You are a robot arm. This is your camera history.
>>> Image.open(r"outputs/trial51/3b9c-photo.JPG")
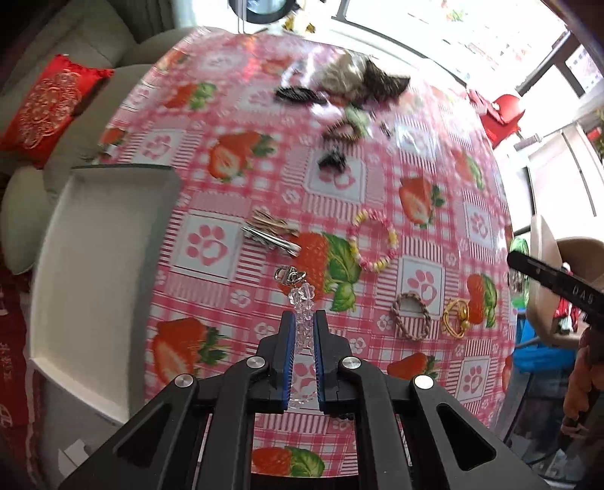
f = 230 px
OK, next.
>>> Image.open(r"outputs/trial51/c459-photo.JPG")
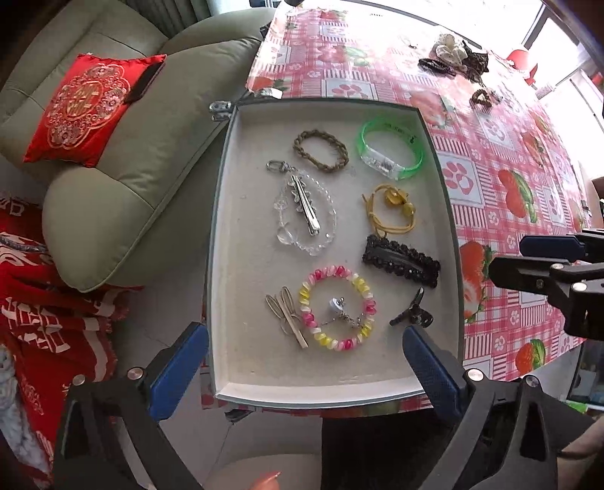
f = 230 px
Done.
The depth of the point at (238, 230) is 210 mm.
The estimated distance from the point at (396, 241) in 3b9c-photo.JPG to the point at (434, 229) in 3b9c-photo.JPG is 69 mm.
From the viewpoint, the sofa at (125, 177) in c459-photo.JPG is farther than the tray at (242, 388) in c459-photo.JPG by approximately 178 mm.
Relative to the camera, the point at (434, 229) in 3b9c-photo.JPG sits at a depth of 283 mm.
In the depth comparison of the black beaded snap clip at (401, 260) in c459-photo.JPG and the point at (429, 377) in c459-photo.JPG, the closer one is the point at (429, 377) in c459-photo.JPG.
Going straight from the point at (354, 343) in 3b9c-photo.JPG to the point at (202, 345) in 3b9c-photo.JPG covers 159 mm.
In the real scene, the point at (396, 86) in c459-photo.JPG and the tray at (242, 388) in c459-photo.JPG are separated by 422 mm, point to point.
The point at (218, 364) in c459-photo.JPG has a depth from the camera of 168 mm.
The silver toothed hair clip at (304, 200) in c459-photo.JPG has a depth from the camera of 208 mm.
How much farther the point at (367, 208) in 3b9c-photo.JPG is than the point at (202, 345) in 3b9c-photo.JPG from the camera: 65 mm.
